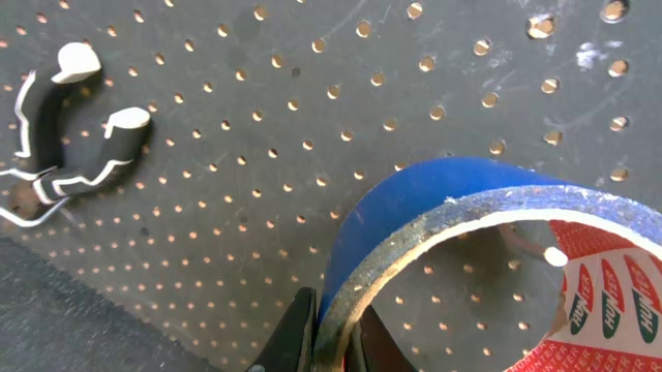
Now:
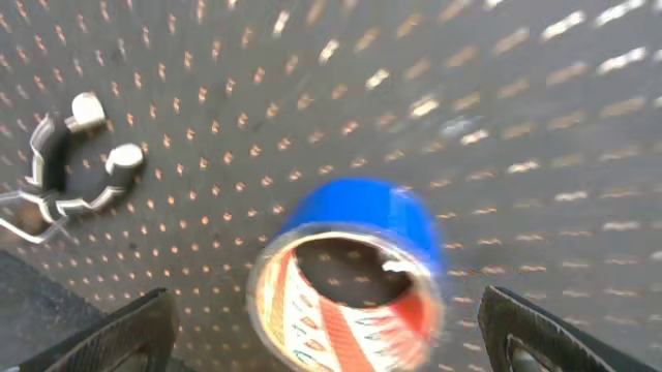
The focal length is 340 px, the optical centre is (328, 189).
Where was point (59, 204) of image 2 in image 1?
[55, 181]
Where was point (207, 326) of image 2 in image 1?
[233, 322]
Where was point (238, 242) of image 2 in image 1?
[270, 224]
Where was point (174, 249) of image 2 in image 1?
[192, 234]
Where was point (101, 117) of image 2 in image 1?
[97, 67]
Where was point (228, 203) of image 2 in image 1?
[257, 175]
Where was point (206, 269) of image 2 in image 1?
[231, 257]
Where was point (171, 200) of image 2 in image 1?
[187, 175]
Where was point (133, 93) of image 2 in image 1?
[134, 34]
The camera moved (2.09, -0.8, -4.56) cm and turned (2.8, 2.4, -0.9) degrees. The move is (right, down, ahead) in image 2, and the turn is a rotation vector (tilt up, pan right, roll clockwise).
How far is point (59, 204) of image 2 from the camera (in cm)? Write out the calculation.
Same point in image 1: (55, 181)
Lens distortion: small
With the camera's turn undone = (55, 181) rotated by (-2.8, -2.4, 0.9) degrees = (31, 193)
Shift in x = 31 - 59 = -28 px
Pixels from centre = 31 - 328 = -297 px
Depth = (focal length × move right - pixels from centre × move ahead) / shift = (340 × 2.09 - (-297) × (-4.56)) / (-28) = (710.6 - 1354.32) / (-28) = -643.72 / (-28) = 23.0 cm
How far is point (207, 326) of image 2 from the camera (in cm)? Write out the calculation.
Same point in image 1: (233, 322)
Lens distortion: small
With the camera's turn undone = (233, 322) rotated by (-2.8, -2.4, 0.9) degrees = (213, 342)
Shift in y = 342 - 326 = 16 px
Pixels from centre = 342 - 189 = 153 px
Depth = (focal length × move down - pixels from centre × move ahead) / shift = (340 × (-0.8) - 153 × (-4.56)) / 16 = (-272 - (-697.68)) / 16 = 425.68 / 16 = 26.6 cm
